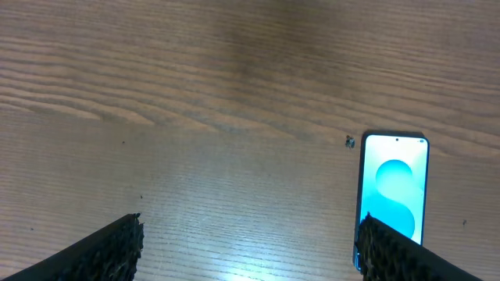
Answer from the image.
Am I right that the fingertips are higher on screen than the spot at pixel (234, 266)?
Yes.
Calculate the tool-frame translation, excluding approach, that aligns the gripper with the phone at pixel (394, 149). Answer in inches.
Right: 6.3 inches, down: 2.4 inches.
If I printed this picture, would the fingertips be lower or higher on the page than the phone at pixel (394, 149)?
Lower.
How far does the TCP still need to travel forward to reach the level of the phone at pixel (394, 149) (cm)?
18.0 centimeters.
